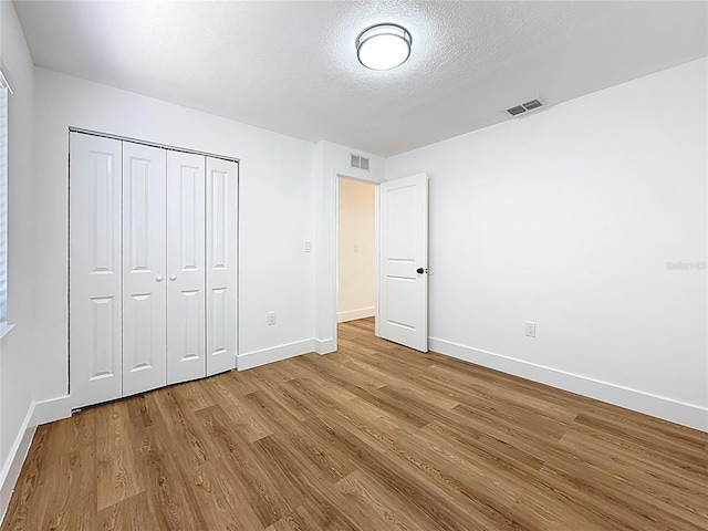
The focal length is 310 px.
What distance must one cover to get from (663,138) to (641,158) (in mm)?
157

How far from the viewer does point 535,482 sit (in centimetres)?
157

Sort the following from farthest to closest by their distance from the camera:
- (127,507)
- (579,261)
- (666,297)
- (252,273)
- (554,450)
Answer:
1. (252,273)
2. (579,261)
3. (666,297)
4. (554,450)
5. (127,507)

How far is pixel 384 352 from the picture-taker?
3.62 metres

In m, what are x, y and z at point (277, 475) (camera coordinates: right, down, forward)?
(-0.40, 1.09, 1.61)

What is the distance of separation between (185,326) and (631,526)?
120 inches

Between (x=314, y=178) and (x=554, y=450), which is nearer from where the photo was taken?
(x=554, y=450)

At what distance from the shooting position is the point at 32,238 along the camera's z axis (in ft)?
6.58

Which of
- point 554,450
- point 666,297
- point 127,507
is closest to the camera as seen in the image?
point 127,507

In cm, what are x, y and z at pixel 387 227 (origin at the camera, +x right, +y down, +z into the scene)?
(44, -50, 403)

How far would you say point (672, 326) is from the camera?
2.13 m

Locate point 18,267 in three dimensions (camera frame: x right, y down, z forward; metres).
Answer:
(-1.88, 0.01, 1.73)

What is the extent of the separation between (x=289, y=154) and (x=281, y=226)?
790 mm

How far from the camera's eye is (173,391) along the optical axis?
2.56m

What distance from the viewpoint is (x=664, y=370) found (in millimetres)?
2160

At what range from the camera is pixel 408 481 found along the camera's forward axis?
5.14 feet

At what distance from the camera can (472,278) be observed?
329 cm

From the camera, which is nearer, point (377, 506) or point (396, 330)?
point (377, 506)

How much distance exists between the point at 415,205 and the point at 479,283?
1166mm

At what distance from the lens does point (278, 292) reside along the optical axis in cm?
333

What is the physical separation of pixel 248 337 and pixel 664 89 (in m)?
3.86

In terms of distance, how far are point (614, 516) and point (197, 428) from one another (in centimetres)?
227
